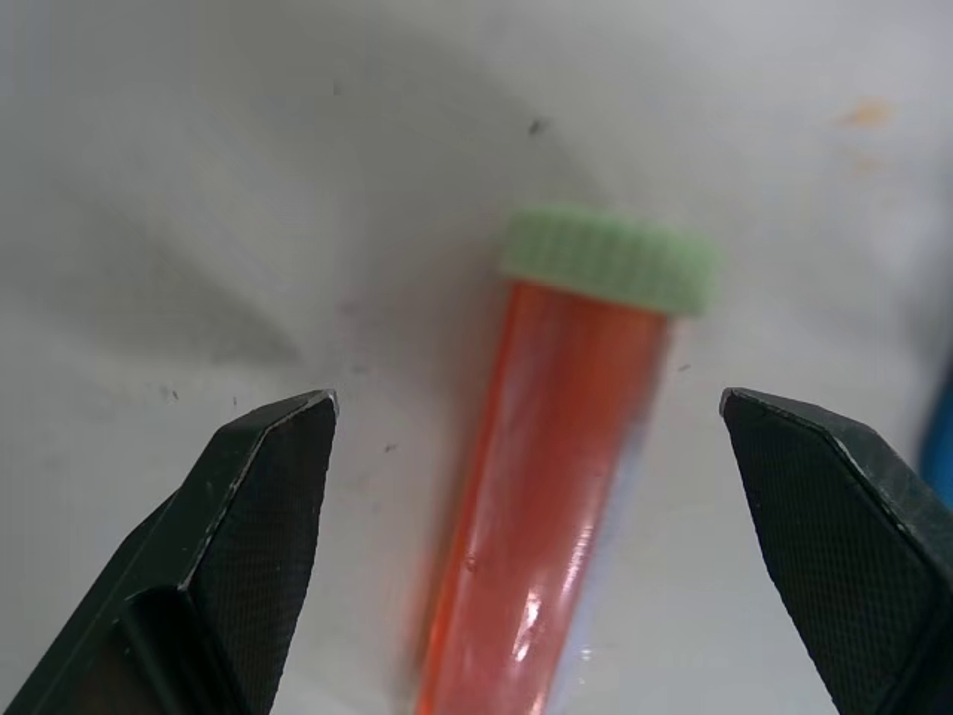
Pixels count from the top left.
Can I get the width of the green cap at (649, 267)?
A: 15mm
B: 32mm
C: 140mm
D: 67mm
A: 15mm
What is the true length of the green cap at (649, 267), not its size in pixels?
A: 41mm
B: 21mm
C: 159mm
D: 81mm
A: 41mm
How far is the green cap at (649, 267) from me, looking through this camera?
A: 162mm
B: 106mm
B: 106mm
